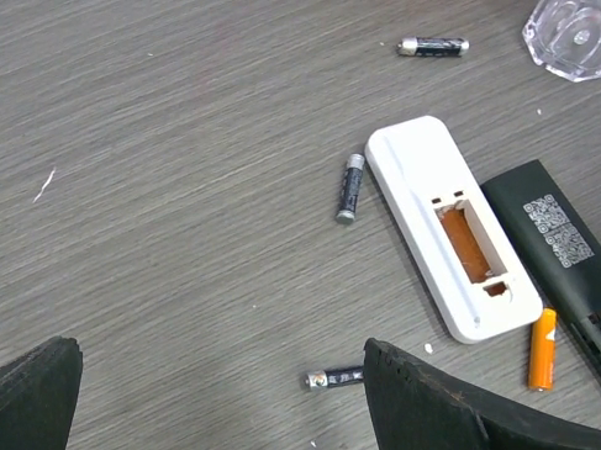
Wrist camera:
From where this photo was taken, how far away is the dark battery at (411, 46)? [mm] 305 millimeters
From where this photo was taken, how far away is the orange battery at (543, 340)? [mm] 248 millimeters
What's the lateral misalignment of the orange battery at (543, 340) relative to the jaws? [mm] right by 164 millimeters
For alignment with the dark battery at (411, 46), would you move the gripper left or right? right
